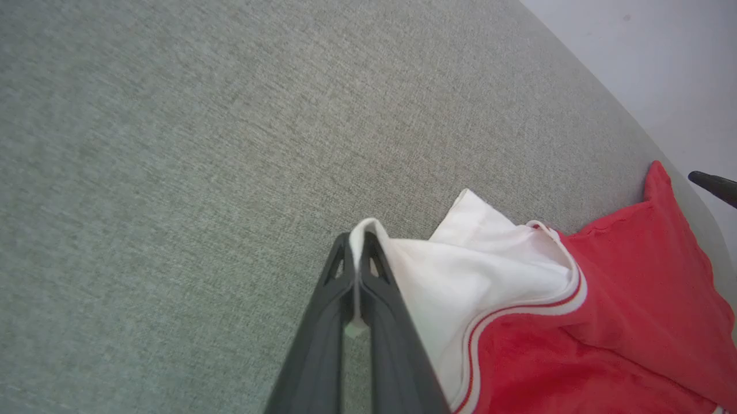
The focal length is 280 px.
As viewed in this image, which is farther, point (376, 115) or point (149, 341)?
point (376, 115)

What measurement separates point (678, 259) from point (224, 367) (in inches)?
13.39

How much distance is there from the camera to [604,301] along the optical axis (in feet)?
0.514

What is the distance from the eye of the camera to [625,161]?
0.798ft

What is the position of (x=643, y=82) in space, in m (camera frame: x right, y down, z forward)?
(0.475, -0.202, 0.463)

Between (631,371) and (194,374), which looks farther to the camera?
(631,371)

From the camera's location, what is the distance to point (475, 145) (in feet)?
0.549

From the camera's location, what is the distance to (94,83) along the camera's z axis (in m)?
0.100

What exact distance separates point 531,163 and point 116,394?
0.232m

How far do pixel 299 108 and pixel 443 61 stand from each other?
0.102m

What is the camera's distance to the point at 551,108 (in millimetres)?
218

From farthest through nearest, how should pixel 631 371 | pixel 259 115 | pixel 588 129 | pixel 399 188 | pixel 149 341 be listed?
pixel 588 129, pixel 631 371, pixel 399 188, pixel 259 115, pixel 149 341

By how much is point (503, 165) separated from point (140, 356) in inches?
7.65

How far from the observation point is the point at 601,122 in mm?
248

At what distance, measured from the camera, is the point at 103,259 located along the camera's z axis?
94 millimetres

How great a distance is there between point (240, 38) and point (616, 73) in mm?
614

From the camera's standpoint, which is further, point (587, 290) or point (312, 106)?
point (587, 290)

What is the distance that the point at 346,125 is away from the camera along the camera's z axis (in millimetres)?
137

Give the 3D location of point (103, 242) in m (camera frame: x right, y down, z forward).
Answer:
(-0.090, 0.015, 0.094)

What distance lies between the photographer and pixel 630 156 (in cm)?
24.9

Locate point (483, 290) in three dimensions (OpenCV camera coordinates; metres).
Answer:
(0.054, 0.042, 0.131)

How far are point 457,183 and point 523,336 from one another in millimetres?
89

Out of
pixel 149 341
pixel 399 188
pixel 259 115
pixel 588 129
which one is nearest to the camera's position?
pixel 149 341
